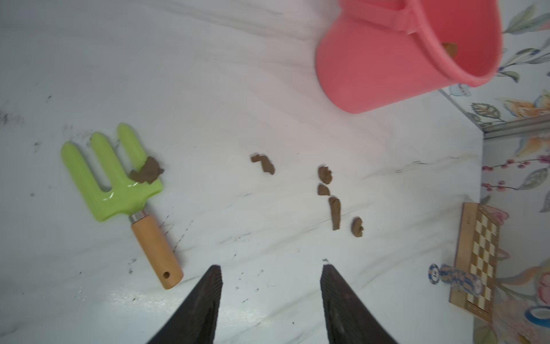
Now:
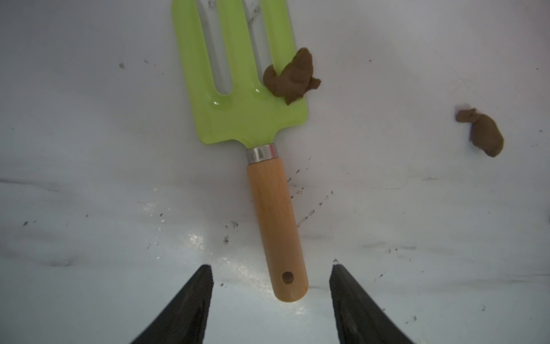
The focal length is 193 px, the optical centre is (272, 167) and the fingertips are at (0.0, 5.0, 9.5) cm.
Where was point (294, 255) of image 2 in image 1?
[168, 262]
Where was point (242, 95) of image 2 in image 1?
[118, 188]
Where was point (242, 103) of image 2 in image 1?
[119, 192]
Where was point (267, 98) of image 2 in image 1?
[135, 185]
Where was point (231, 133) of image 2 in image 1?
[115, 210]
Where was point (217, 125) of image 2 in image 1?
[105, 208]
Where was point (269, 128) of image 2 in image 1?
[140, 199]
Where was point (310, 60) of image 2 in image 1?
[155, 161]
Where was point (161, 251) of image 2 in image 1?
[85, 295]
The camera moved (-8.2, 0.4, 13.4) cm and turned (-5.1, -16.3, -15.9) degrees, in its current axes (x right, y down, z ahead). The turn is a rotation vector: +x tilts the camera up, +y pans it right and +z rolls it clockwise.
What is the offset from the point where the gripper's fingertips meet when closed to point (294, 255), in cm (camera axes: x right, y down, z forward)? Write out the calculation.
Match in image 1: (168, 262)
Lens distortion: small
Without the rotation = (168, 262) rotated by (5.1, 16.3, 15.9) degrees = (216, 212)
Disparity in x = 216 − 294 = -78 px
Pixels from centre = 216 − 272 = -56 px
Depth = (focal length × move right − pixels from centre × move ahead) / disparity = (193 × (-8.2) − (-56) × 13.4) / (-78) = (-1582.6 − (-750.4)) / (-78) = -832.2 / (-78) = 10.7 cm
Right of the camera ≈ 1.2 cm
Down from the camera ≈ 4.5 cm
From the fingertips = (right, down, depth) − fingertips = (1.2, 4.5, 10.7) − (0.0, 5.0, 9.5) = (1.2, -0.5, 1.2) cm
Between the fingers? maybe
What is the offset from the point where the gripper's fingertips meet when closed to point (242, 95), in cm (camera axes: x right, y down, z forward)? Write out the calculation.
Match in image 1: (118, 188)
Lens distortion: small
Without the rotation = (118, 188) rotated by (5.1, 16.3, 15.9) degrees = (194, 139)
Disparity in x = 194 − 242 = -48 px
Pixels from centre = 194 − 272 = -78 px
Depth = (focal length × move right − pixels from centre × move ahead) / disparity = (193 × (-8.2) − (-78) × 13.4) / (-48) = (-1582.6 − (-1045.2)) / (-48) = -537.4 / (-48) = 11.2 cm
Right of the camera ≈ -1.7 cm
Down from the camera ≈ -3.9 cm
From the fingertips = (right, down, depth) − fingertips = (-1.7, -3.9, 11.2) − (0.0, 5.0, 9.5) = (-1.7, -8.9, 1.7) cm
Between the fingers? no
